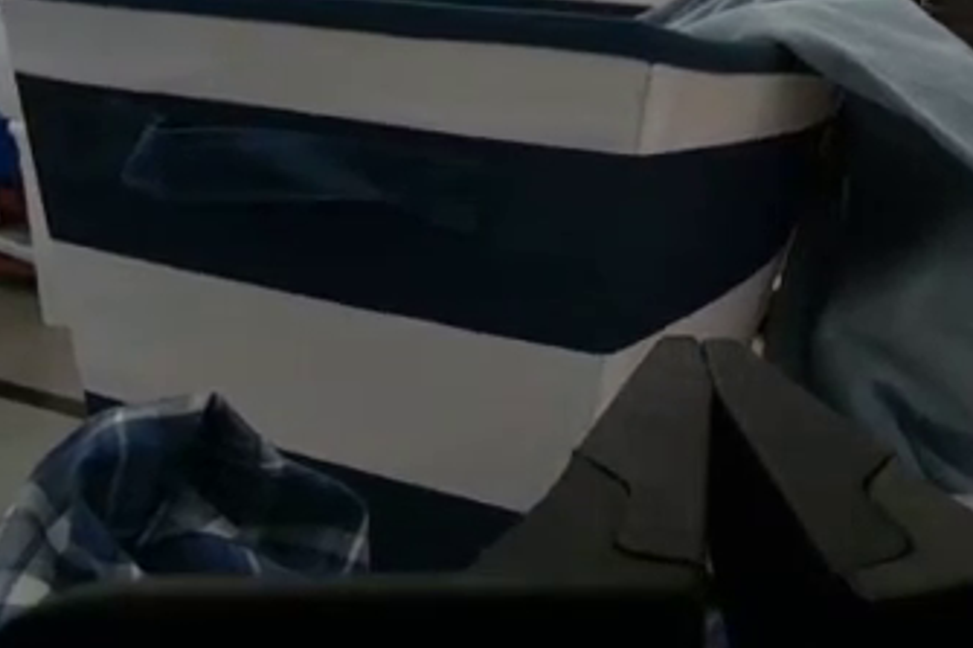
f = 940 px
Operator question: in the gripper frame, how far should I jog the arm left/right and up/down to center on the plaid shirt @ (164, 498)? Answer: 0.104 metres left and 0.062 metres down
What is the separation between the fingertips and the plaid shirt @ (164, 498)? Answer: approx. 0.137 metres
